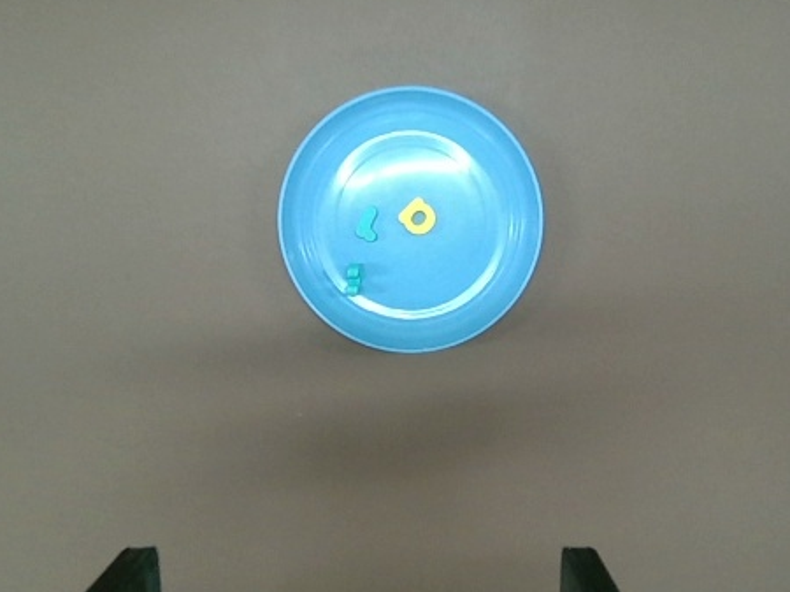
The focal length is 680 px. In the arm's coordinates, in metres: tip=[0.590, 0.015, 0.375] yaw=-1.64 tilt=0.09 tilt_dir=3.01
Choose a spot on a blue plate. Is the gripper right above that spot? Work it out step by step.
Blue plate: at (409, 199)
Where the gripper would land: (395, 300)
Gap right in the image ≈ 0.013 m
Gap up in the image ≈ 0.078 m
Image right, in the arm's axes = (cos(yaw), sin(yaw)) = (cos(-1.64), sin(-1.64)) = (-0.069, -0.998)
Image up, in the arm's axes = (-sin(yaw), cos(yaw)) = (0.998, -0.069)
Move = gap right × image right + gap up × image up = 0.013 × (-0.069, -0.998) + 0.078 × (0.998, -0.069) = (0.077, -0.018) m
Target = tip + move = (0.590, 0.015) + (0.077, -0.018) = (0.667, -0.003) m
Distance to move = √(0.077² + (-0.018)²) = 0.079 m
Lined up (within 0.02 m)? 0.079 ≥ 0.02, so no
